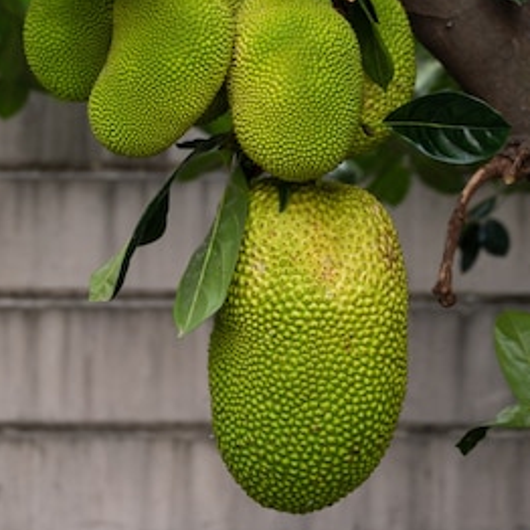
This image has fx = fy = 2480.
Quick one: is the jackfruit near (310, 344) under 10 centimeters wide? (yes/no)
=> no
